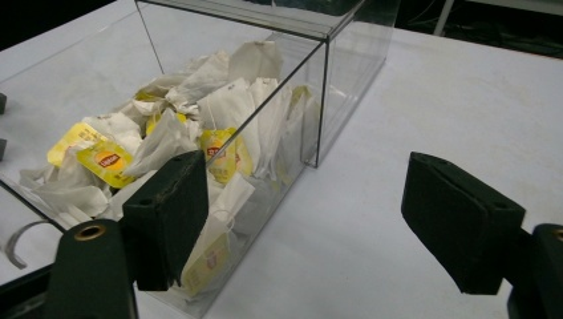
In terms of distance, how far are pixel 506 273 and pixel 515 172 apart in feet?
0.689

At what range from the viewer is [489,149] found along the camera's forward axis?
0.800 feet

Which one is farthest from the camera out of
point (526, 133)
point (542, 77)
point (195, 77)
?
point (542, 77)

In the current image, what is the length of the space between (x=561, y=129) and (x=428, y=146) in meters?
0.124

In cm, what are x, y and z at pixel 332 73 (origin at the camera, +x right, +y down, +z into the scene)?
(3.2, -5.3, 17.9)

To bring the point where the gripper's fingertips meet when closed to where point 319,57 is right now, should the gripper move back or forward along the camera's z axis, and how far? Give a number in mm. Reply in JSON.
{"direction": "forward", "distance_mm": 47}

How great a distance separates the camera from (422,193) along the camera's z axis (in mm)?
87

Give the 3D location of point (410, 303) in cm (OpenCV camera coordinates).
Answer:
(7.7, 8.5, 16.9)

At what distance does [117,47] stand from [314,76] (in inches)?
5.79

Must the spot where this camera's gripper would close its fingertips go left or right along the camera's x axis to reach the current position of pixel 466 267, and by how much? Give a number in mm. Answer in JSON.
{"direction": "right", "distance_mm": 37}

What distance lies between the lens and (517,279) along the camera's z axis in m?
0.064

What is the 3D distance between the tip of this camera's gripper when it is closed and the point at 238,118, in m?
0.085

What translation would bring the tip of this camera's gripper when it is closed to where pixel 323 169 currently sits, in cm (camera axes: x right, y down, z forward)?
(2.6, 0.2, 12.4)

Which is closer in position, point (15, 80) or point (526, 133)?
point (15, 80)

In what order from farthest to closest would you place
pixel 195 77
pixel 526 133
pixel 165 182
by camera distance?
pixel 526 133 → pixel 195 77 → pixel 165 182

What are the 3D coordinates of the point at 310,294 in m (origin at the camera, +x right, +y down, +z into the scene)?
(0.018, 0.082, 0.175)

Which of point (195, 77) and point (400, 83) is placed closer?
point (195, 77)

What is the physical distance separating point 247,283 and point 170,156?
0.091 m

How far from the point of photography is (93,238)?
60 mm

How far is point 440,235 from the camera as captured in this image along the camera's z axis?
3.16 inches

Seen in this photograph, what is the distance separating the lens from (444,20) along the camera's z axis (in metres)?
1.507

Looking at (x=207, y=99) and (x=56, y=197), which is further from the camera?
(x=207, y=99)

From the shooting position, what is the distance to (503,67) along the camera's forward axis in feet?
1.057

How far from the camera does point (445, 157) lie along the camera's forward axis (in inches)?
9.45

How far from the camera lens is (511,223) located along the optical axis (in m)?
0.065

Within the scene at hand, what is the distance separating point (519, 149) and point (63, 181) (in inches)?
13.07

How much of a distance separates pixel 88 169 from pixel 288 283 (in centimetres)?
13.6
